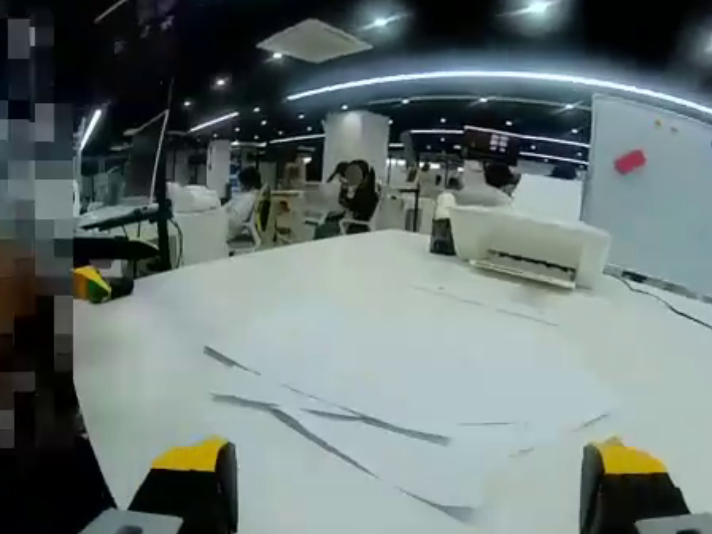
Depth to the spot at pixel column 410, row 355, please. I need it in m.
around 0.374 metres

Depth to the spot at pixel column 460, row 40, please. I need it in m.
around 2.952 metres

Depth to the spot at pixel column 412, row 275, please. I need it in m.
around 0.701 metres

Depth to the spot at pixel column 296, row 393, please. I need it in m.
around 0.294 metres

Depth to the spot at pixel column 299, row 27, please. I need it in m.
around 2.569 metres

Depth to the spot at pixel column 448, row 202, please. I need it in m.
around 0.929 metres

